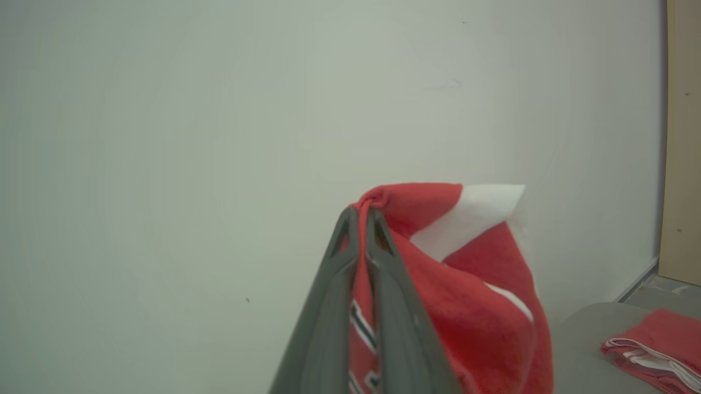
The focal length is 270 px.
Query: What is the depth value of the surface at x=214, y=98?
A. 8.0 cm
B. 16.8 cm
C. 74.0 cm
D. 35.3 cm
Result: D
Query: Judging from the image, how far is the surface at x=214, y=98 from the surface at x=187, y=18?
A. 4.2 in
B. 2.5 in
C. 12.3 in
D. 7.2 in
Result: A
